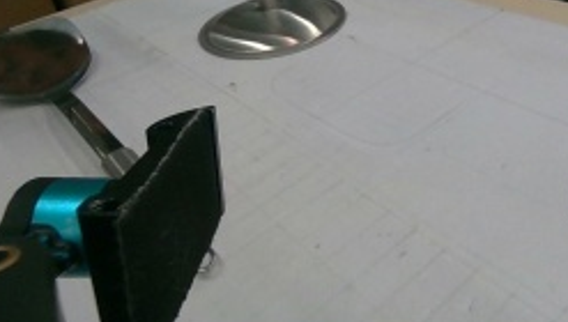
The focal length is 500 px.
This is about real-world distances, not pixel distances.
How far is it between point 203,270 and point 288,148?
0.341 feet

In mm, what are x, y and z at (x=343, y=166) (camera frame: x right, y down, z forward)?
(38, 3, 308)

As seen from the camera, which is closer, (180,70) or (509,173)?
(509,173)

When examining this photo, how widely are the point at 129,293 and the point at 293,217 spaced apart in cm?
21.3

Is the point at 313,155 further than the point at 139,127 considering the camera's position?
No

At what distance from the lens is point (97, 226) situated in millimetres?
70

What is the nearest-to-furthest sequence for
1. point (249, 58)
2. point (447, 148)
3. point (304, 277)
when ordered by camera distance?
point (304, 277) < point (447, 148) < point (249, 58)

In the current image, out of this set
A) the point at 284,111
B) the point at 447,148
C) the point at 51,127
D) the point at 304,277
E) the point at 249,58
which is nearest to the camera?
the point at 304,277

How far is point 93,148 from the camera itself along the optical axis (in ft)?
1.219

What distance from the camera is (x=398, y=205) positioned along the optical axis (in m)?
0.273

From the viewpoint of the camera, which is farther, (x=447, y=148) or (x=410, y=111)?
(x=410, y=111)

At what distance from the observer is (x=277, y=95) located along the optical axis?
1.285ft

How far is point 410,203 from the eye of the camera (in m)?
0.272

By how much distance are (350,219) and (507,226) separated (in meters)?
0.081

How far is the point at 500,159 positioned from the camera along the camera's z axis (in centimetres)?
28.4

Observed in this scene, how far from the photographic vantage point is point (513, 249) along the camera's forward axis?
23.4cm

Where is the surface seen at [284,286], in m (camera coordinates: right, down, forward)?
(0.001, 0.060, 0.248)

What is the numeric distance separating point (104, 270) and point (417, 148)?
0.858 feet

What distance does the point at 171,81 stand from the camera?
44.2 cm

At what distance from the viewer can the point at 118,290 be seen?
0.236 feet

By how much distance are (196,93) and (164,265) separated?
347mm

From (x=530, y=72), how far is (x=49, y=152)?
0.359 metres

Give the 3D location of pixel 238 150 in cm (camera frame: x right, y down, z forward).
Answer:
(-3.0, -0.7, 34.3)
